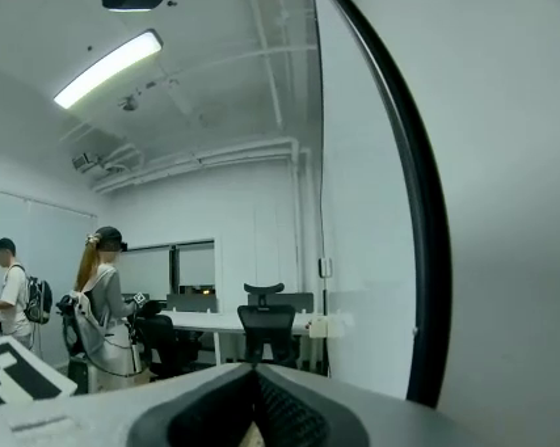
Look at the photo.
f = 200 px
How far apart, point to point, are the spot at pixel [202, 214] and the spot at pixel [252, 323] (centimetres)? Roughly is fine.
Answer: 171 cm
Need to know if the spot at pixel [269, 181] is further from the camera than the spot at pixel [252, 323].
Answer: yes
From the spot at pixel [231, 218], how far is the spot at pixel [269, 181] (centimetres)? Roughly is fine.
Answer: 72 cm
Depth to the spot at pixel [231, 218], please. In centimetres, please. Roughly is fine.
Answer: 266 cm
What's the distance to the spot at pixel [259, 159] from the camera position (centimetres)? Roughly is fine.
Answer: 274 cm
